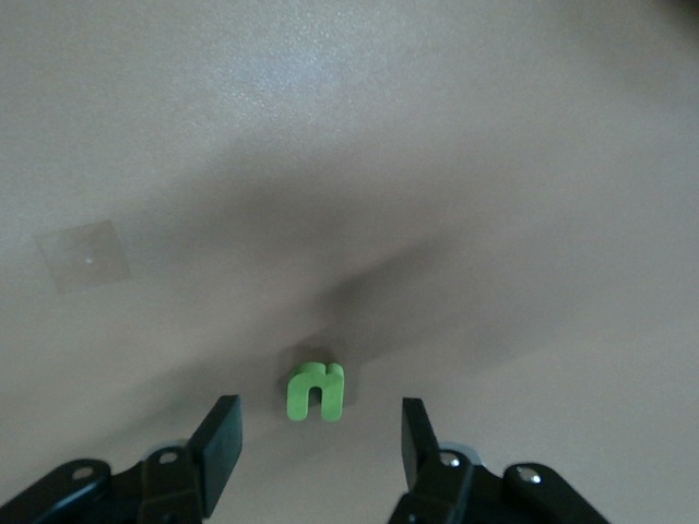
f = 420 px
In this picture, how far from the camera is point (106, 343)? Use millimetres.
172

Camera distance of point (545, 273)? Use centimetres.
17.4

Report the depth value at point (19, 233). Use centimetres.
15.7

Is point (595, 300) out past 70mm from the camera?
yes

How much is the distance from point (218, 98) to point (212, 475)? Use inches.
4.9

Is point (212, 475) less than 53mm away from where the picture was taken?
no

